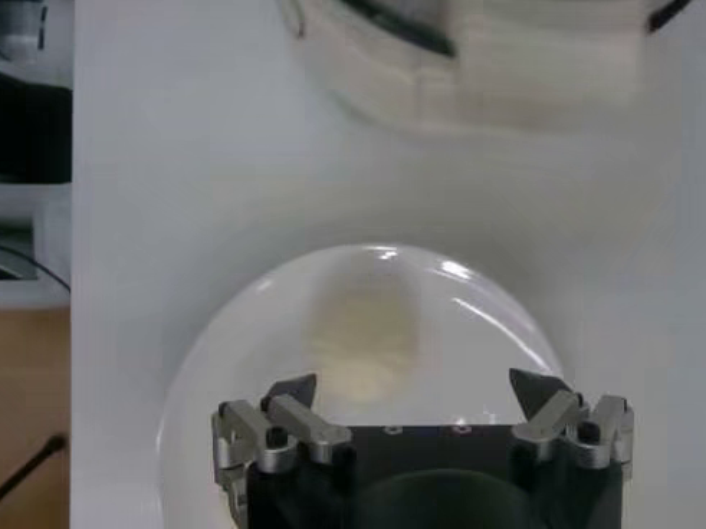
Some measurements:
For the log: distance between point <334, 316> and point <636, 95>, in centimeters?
32.8 cm
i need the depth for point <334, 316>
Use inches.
14.5 in
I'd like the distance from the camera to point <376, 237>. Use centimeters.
38.2 cm
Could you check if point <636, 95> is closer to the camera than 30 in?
yes
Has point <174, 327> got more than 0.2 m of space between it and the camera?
yes
